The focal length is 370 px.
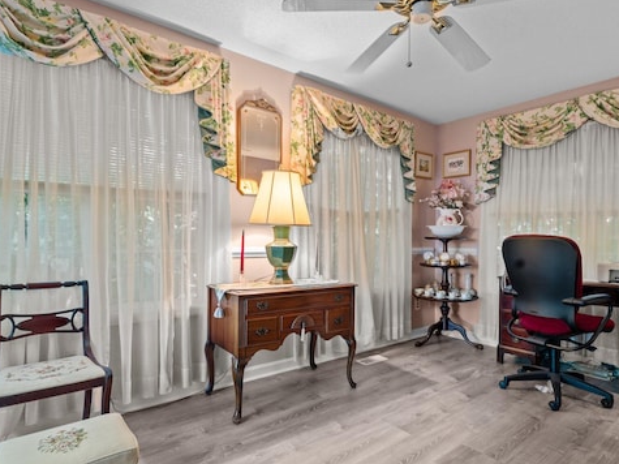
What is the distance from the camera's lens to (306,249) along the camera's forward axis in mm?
3051

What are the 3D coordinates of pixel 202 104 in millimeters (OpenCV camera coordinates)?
(-715, -848, 2490)

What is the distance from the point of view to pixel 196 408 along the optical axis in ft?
7.51

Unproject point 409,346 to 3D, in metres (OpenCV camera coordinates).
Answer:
(1.01, 1.15, 3.63)

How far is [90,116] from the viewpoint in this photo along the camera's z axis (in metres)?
2.14

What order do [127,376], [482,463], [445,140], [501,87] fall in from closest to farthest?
1. [482,463]
2. [127,376]
3. [501,87]
4. [445,140]

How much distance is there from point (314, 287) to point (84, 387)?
1.36m

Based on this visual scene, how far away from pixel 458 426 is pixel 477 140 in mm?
2927

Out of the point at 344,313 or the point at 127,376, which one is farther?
the point at 344,313

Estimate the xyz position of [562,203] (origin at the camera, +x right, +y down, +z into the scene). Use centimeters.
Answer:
(229, -25, 327)

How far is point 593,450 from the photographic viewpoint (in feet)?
5.99

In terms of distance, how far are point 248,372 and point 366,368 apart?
0.98 meters

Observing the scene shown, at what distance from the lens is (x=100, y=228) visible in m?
2.16

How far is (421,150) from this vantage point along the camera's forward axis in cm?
413

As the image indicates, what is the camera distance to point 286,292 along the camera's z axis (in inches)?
90.2

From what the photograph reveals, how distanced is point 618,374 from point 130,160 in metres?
3.73

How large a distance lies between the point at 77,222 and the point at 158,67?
1.06 m

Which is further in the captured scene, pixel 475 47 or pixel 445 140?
pixel 445 140

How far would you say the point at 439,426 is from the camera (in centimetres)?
206

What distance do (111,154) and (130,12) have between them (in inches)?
34.8

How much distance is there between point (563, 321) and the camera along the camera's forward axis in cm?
230

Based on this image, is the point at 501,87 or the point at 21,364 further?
the point at 501,87

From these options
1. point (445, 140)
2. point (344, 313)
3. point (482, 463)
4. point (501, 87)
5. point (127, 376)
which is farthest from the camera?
point (445, 140)
